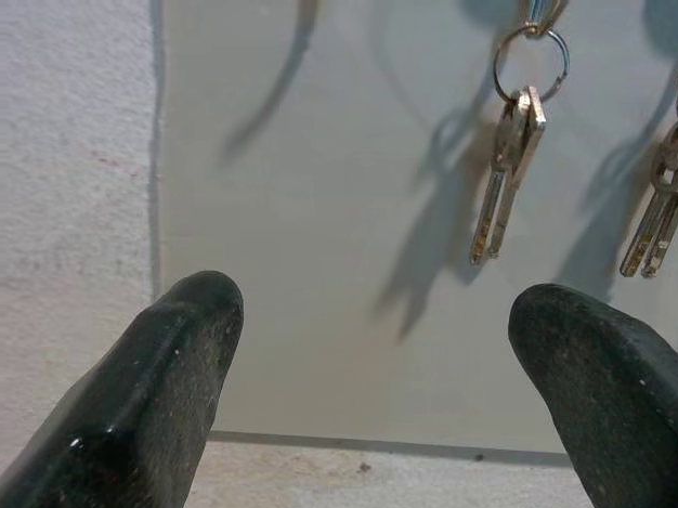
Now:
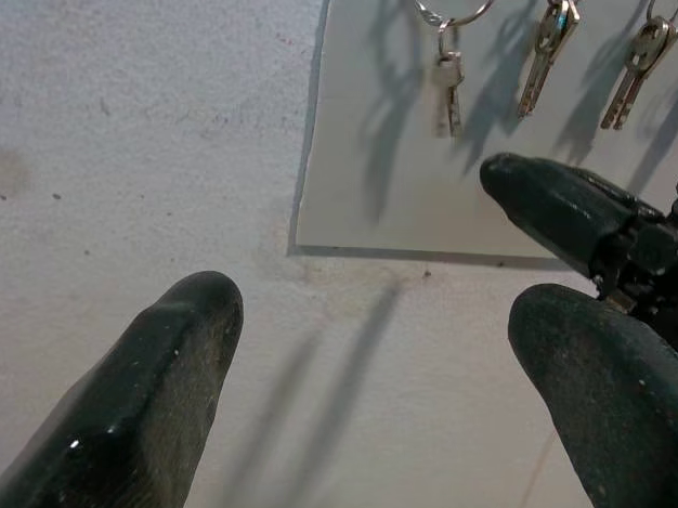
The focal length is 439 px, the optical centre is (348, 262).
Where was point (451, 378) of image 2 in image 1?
out of view
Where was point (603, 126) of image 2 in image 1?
[624, 272]
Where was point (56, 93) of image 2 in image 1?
out of view
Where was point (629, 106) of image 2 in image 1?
[664, 245]
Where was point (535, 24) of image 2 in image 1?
[490, 126]
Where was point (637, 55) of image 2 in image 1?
[669, 169]
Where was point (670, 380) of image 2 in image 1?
on the gripper
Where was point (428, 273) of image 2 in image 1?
[366, 466]
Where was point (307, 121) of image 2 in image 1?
[152, 266]
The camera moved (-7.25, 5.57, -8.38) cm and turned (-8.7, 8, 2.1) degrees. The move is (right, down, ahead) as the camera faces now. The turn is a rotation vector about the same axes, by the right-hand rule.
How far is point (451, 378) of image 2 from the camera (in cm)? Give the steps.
Same point in image 1: out of view, so can't triangulate
Depth ~ 35.4 cm
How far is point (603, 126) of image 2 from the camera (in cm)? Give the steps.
Same point in image 1: (624, 272)
Lens distortion: small
Without the rotation = (624, 272) rotated by (8.7, -8, -2.1) degrees = (546, 198)
Parallax in y = 198 - 126 = 72 px
Pixels from centre = 198 - 262 = -64 px
Depth = (focal length * move down - pixels from centre * move ahead) / parallax = (439 * 5.57 - (-64) * (-8.38)) / 72 = (2445.23 - 536.32) / 72 = 1908.91 / 72 = 26.5 cm
